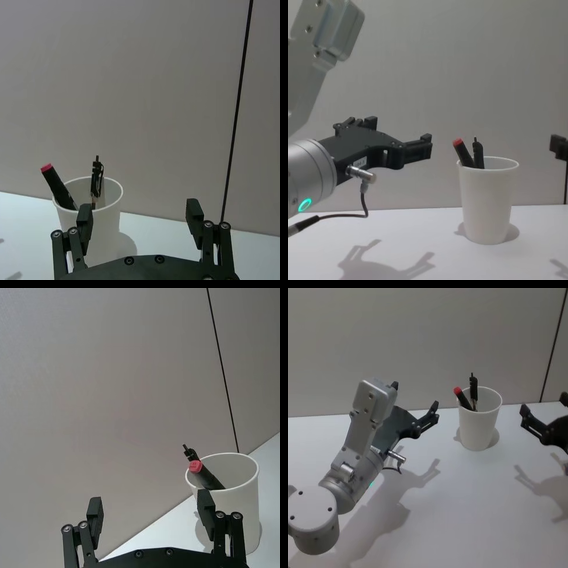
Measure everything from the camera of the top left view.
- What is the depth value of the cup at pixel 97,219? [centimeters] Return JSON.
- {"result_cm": 25.7}
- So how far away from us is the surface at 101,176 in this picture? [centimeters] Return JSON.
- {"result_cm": 32.3}
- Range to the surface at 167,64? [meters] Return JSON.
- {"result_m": 0.330}
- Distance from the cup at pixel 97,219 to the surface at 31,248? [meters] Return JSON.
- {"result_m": 0.170}
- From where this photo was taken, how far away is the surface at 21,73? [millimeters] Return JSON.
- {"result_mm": 391}
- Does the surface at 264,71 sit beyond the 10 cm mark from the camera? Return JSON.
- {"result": true}
